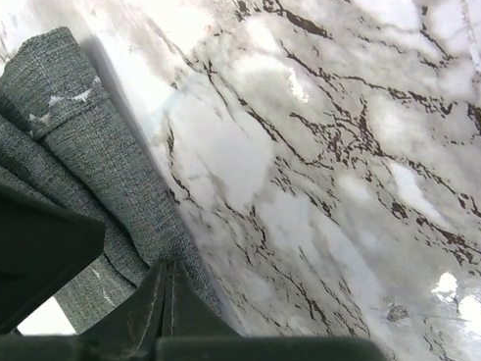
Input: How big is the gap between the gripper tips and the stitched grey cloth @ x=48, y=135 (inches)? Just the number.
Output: 2.7
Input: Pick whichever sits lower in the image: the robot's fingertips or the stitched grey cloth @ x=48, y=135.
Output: the robot's fingertips
